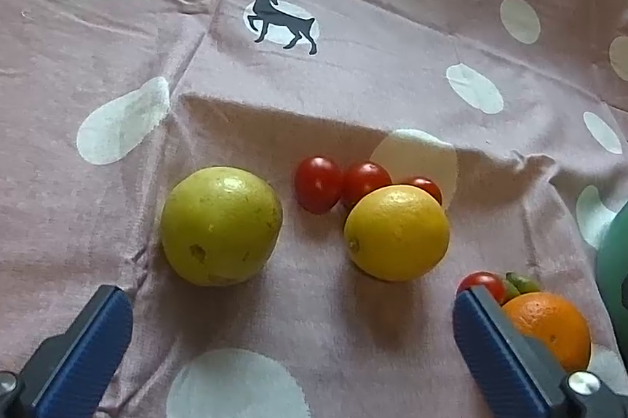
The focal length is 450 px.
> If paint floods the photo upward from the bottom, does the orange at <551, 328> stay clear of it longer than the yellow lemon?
no
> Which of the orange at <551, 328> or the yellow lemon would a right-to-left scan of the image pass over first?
the orange
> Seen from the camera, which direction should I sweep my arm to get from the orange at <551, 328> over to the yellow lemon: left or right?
left
